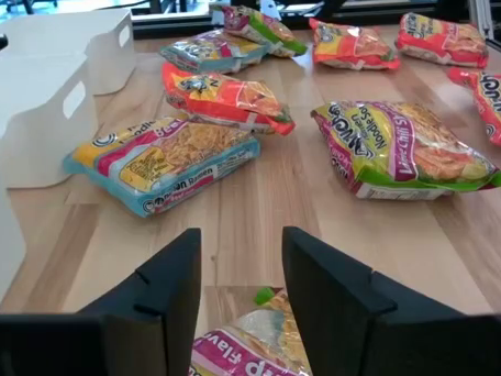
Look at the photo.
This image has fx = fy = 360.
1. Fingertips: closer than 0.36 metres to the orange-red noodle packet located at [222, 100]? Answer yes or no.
Yes.
